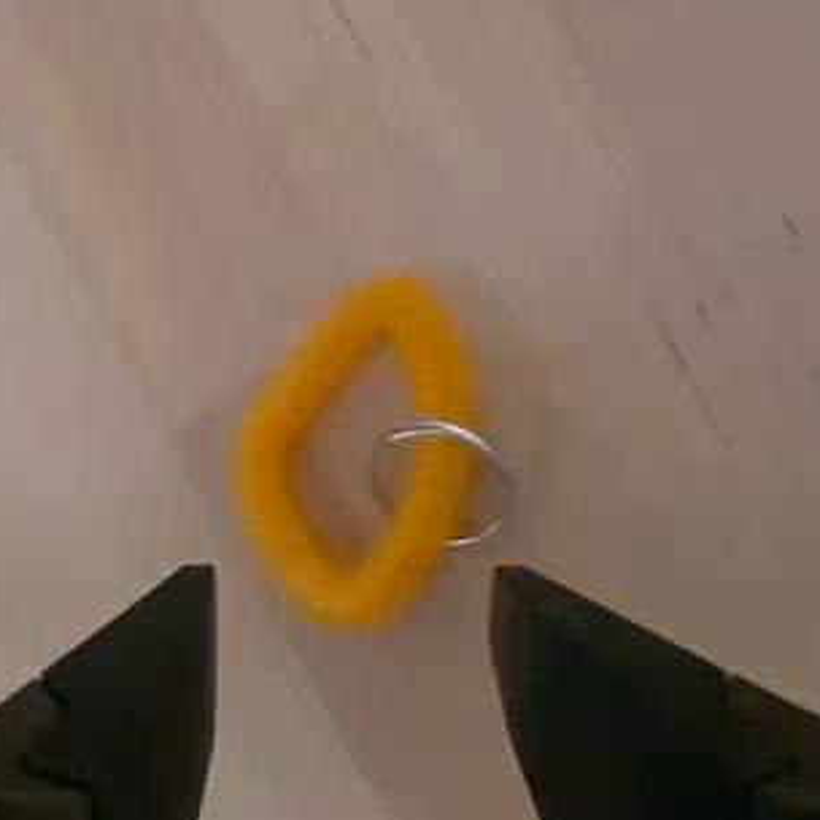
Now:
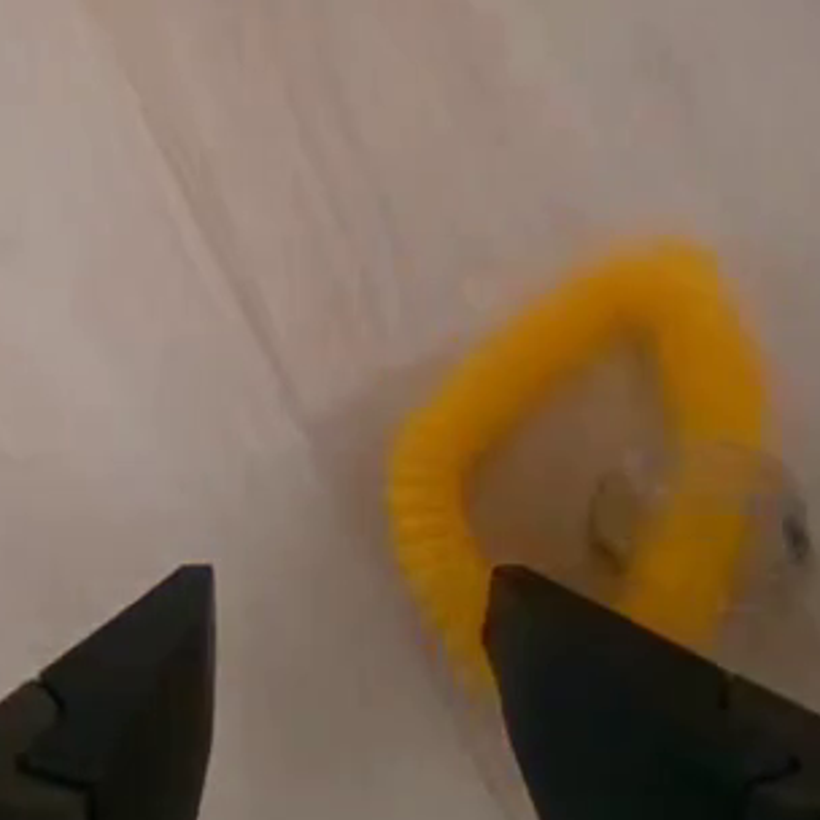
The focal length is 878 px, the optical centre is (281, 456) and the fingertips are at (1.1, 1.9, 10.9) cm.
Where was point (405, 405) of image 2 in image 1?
[239, 412]
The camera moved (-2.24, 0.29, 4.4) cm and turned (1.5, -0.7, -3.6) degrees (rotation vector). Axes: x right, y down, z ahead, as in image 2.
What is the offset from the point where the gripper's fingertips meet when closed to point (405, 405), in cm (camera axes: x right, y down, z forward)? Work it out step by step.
Match in image 1: (239, 412)
Lens distortion: small
Without the rotation = (239, 412) rotated by (-1.5, 0.7, 3.6) degrees = (252, 433)
Shift in x = 252 - 405 = -153 px
Pixels from centre = 252 - 281 = -29 px
Depth = (focal length * move right - pixels from centre * move ahead) / shift = (878 * (-2.24) - (-29) * 4.4) / (-153) = (-1966.72 - (-127.6)) / (-153) = -1839.12 / (-153) = 12.0 cm
Right of the camera = (x - centre x) * depth / focal length = (405 - 281) * 12.0 / 878 = 1.7 cm
Down from the camera = (y - centre y) * depth / focal length = (405 - 456) * 12.0 / 878 = -0.7 cm
Offset = (right, down, depth) - fingertips = (1.7, -0.7, 12.0) - (1.1, 1.9, 10.9) = (0.6, -2.6, 1.1) cm
Would closing now pinch that exact spot? no
